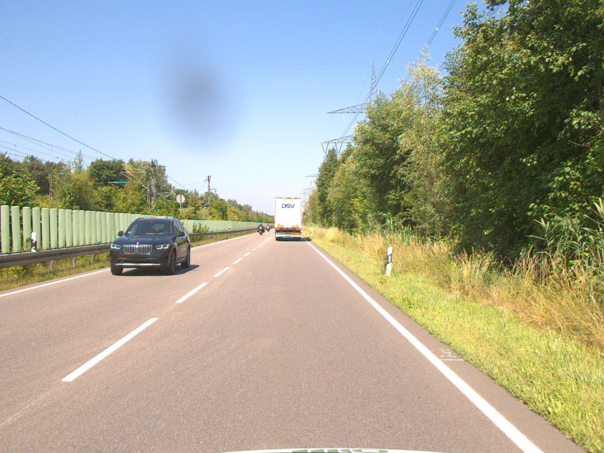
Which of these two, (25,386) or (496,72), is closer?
(25,386)

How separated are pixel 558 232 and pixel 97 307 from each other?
9.52 meters

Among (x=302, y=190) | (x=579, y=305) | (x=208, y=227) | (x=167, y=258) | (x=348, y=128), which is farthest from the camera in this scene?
(x=208, y=227)

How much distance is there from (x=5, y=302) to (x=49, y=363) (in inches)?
235

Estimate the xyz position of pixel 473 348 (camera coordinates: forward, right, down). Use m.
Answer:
(7.20, 2.03, 1.38)

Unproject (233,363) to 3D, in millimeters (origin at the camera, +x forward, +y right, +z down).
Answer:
(6710, -748, 1434)

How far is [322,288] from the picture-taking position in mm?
14736

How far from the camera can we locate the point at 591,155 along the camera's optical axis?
1228 centimetres

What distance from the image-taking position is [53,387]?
573 centimetres

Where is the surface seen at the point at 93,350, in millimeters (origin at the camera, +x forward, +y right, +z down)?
(7409, -2527, 1425)

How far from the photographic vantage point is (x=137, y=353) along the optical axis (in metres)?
7.24

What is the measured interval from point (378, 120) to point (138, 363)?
29.9 meters

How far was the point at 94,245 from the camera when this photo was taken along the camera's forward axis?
22.2 metres

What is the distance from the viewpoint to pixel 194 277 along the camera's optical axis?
17.4 m

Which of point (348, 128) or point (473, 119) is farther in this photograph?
point (348, 128)

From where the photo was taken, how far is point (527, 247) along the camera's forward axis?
1504 cm

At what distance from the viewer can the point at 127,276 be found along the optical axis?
702 inches

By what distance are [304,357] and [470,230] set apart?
15507mm

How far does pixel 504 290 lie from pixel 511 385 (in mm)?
6809

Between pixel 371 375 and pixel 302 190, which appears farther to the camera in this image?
pixel 302 190

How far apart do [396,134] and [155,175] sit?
161 ft

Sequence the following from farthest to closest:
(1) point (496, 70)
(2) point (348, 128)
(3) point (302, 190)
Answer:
(3) point (302, 190) > (2) point (348, 128) > (1) point (496, 70)

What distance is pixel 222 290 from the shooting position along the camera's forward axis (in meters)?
14.2
